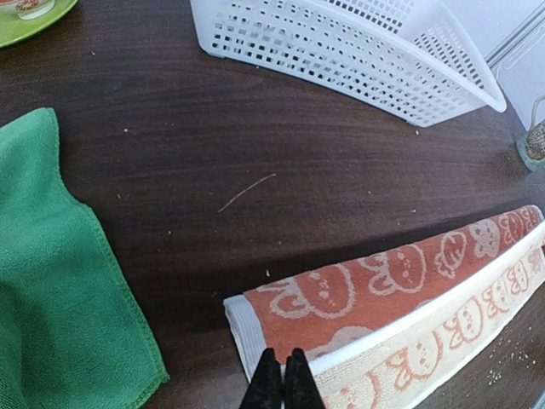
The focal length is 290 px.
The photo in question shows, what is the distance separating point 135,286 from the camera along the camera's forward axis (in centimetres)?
16.0

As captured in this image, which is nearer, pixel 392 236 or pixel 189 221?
pixel 189 221

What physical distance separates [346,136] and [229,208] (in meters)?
0.14

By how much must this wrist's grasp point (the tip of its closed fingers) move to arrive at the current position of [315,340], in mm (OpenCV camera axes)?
(19, 18, 56)

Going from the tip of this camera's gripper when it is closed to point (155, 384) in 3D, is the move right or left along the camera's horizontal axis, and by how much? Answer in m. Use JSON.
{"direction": "left", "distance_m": 0.073}

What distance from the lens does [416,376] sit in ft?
0.63

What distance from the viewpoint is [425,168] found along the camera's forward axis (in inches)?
11.39

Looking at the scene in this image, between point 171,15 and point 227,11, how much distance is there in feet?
0.43

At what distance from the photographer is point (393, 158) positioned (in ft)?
0.91

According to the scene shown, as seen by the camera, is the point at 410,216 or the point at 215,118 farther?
the point at 410,216

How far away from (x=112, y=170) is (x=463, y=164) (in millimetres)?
394

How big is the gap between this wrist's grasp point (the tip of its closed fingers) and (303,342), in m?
0.06

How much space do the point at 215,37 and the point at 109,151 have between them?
13.3cm

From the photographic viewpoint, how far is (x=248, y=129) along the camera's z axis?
230 mm

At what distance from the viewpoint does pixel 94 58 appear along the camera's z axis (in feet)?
0.68

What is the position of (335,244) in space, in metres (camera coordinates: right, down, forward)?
(0.043, 0.025, 0.217)

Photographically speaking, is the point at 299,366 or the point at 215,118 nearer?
the point at 299,366

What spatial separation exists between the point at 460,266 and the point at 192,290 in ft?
0.76

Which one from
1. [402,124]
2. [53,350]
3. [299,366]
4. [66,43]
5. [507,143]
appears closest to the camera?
[299,366]

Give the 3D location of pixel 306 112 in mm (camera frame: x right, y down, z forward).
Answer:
(26, -94, 258)

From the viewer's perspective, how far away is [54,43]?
0.20m

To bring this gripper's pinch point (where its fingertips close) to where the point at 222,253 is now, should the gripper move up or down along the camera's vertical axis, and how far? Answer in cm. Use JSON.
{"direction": "up", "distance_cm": 2.6}

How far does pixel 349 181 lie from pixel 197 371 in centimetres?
19.0

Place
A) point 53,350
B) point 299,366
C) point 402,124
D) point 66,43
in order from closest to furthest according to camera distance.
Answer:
point 299,366, point 53,350, point 66,43, point 402,124

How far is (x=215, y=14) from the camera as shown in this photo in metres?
0.19

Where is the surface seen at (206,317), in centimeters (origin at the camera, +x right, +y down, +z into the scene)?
(-4.6, 6.6, 16.8)

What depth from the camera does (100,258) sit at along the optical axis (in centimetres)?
15.2
